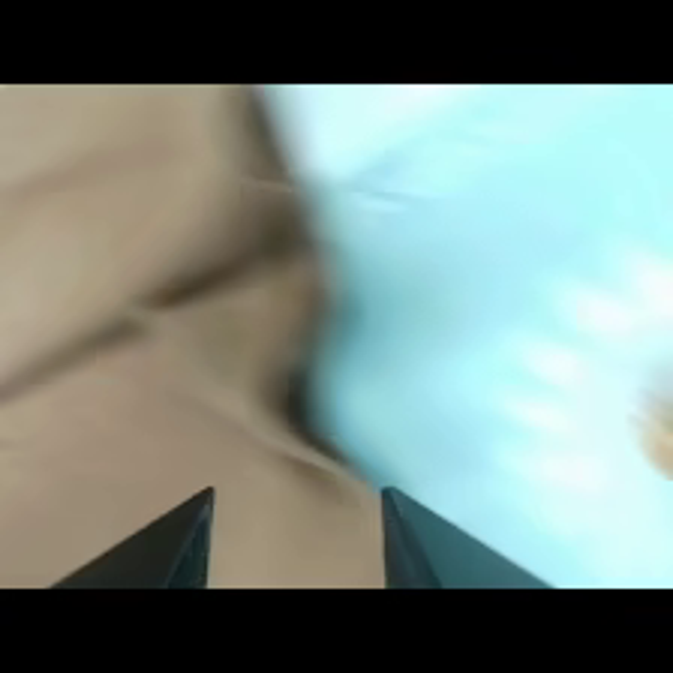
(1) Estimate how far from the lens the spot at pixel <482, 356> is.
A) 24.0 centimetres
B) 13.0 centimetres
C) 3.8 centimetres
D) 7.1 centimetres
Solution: A
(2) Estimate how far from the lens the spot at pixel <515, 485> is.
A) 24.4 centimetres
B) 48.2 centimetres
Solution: A
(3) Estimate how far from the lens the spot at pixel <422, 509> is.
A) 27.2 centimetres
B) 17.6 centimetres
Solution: B
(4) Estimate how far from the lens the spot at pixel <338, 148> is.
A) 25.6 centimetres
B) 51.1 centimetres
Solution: A
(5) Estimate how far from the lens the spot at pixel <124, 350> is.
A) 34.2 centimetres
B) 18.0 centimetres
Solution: A
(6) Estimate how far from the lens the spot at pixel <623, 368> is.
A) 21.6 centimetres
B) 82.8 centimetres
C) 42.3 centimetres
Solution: A
